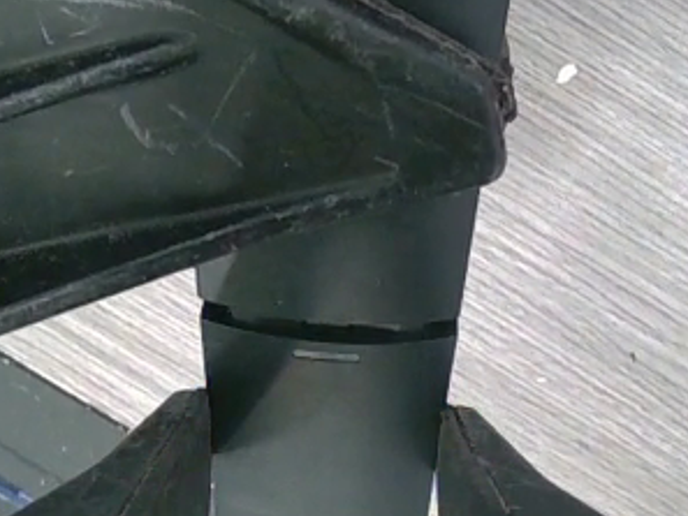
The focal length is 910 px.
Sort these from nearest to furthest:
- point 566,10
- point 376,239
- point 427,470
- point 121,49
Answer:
point 121,49, point 376,239, point 427,470, point 566,10

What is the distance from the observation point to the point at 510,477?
10.3 centimetres

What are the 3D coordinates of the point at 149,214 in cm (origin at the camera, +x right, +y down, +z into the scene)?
(-2.3, -0.5, 10.8)

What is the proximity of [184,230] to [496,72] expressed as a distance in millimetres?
40

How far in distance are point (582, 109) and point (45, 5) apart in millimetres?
181

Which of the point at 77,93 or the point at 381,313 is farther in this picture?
the point at 381,313

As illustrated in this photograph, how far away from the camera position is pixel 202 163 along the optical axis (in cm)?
10.3

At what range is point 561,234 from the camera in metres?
0.265

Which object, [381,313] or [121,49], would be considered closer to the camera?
[121,49]

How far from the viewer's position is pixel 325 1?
93 mm

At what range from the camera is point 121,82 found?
0.097m

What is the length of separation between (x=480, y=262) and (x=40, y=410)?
17.5 cm

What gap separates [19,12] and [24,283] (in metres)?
0.031

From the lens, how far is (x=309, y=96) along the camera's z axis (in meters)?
0.098

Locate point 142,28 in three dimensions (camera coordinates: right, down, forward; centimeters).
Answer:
(-2.1, -2.4, 9.5)

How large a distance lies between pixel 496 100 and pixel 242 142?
0.028 metres

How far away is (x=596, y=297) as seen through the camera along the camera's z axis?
0.887 feet

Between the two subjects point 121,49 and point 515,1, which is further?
point 515,1

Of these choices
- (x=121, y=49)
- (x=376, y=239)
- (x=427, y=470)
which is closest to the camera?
(x=121, y=49)

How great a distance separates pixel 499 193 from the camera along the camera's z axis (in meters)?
0.263

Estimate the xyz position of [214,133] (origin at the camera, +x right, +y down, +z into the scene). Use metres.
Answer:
(-0.014, -0.014, 0.101)

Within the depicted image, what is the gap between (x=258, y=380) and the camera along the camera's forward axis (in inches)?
5.33

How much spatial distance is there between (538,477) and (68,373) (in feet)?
0.833
